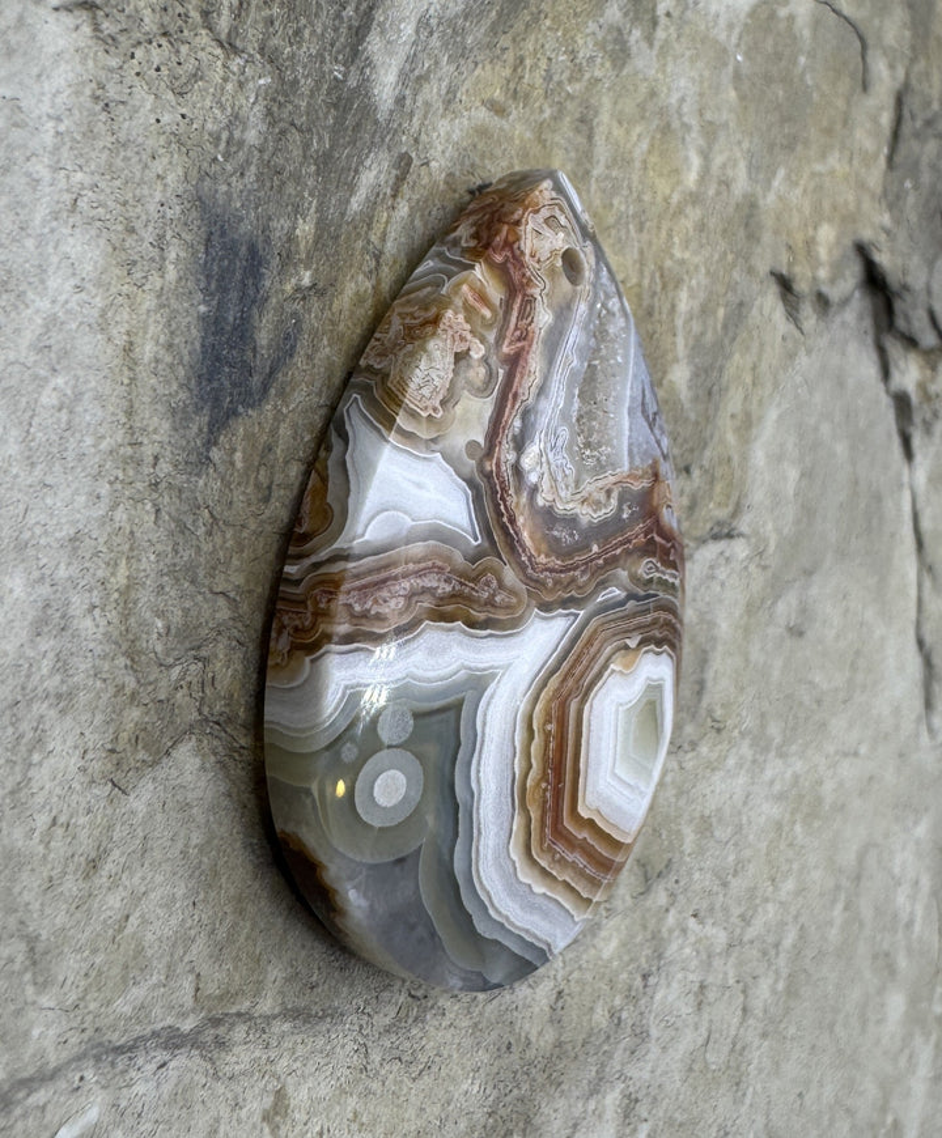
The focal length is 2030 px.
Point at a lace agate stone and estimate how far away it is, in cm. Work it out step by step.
Location: (482, 610)
Opposite edges: (436, 982), (534, 172)
Size in the image = sqrt((534 - 436)**2 + (982 - 172)**2) = 816 px
True size ~ 4.7 cm
Depth = focal length * true size / size in the image = 2030 * 4.7 / 816 = 11.7 cm
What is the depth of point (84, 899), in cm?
11.0
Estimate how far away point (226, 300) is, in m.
0.114
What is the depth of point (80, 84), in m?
0.105
